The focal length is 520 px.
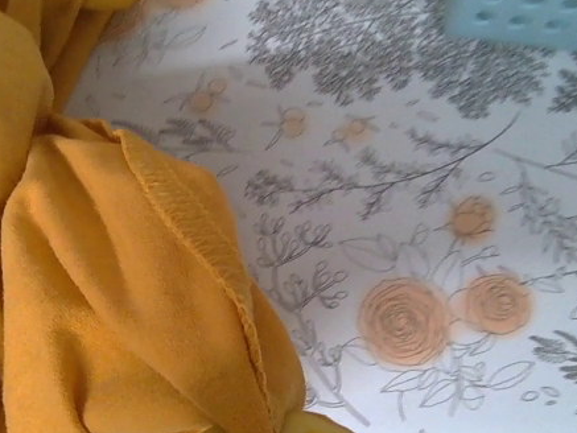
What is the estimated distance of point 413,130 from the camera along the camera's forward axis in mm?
247

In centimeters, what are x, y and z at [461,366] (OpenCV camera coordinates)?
(7.4, 6.4, 22.1)

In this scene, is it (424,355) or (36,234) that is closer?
(36,234)

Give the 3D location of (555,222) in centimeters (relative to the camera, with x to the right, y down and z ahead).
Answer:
(11.8, 0.3, 23.3)

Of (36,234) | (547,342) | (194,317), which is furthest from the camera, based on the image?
(547,342)

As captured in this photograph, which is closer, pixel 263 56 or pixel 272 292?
pixel 272 292

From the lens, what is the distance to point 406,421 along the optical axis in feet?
0.711

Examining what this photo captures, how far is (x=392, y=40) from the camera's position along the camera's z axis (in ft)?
0.846

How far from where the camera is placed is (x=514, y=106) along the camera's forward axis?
9.70 inches

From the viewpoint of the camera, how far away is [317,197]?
9.52 inches

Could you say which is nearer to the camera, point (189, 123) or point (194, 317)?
point (194, 317)

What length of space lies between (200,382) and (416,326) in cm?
15.5

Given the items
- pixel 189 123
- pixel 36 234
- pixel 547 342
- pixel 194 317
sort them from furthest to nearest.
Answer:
pixel 189 123, pixel 547 342, pixel 36 234, pixel 194 317

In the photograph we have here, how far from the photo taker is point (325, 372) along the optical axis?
0.223 m

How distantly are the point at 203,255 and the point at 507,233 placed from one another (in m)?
0.174

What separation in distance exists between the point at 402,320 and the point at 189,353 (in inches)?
5.98

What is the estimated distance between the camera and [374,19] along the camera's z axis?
26.1 cm

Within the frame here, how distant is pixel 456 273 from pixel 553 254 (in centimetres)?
4.3

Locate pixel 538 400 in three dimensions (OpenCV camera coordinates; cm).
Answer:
(10.5, 7.7, 21.6)

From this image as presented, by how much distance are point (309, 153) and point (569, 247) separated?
4.82 inches

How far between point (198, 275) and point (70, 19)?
0.209 m

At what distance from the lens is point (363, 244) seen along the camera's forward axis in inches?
9.27

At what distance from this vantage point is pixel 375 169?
0.243 m
